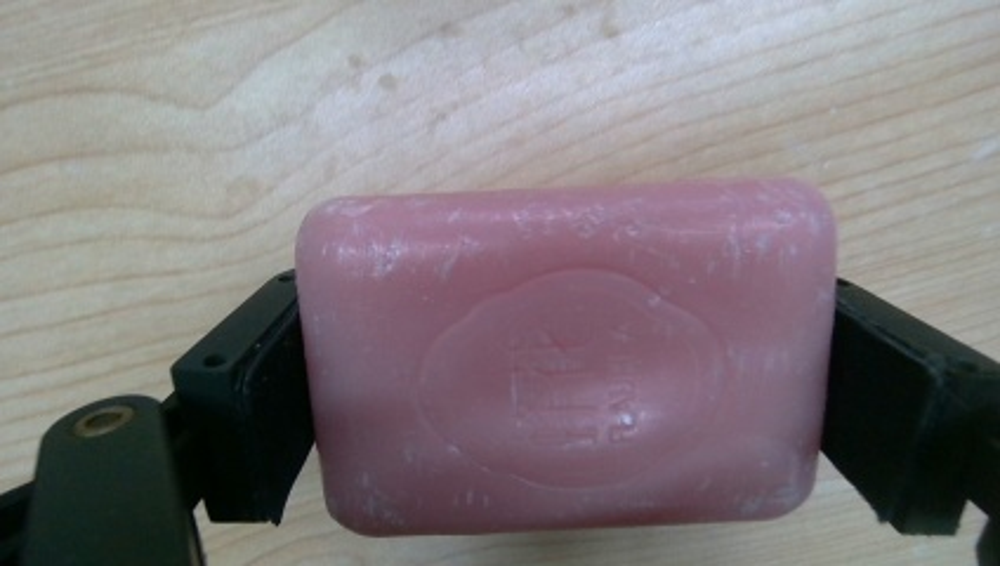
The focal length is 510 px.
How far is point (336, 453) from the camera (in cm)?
7.8
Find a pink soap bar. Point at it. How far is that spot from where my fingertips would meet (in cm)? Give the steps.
Where the fingertips would meet: at (543, 317), depth ≈ 11.4 cm
Pink soap bar: at (567, 338), depth ≈ 7.2 cm
Forward = object depth - fingertip depth = 7.2 - 11.4 = -4.2 cm
Right of the fingertips ≈ 0.0 cm
Down from the fingertips ≈ 0.0 cm
Straight-line distance = sqrt(forward^2 + right^2 + down^2) = sqrt((-4.2)^2 + 0.0^2 + 0.0^2) = 4.2 cm
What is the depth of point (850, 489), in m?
0.126
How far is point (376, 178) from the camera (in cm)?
11.8
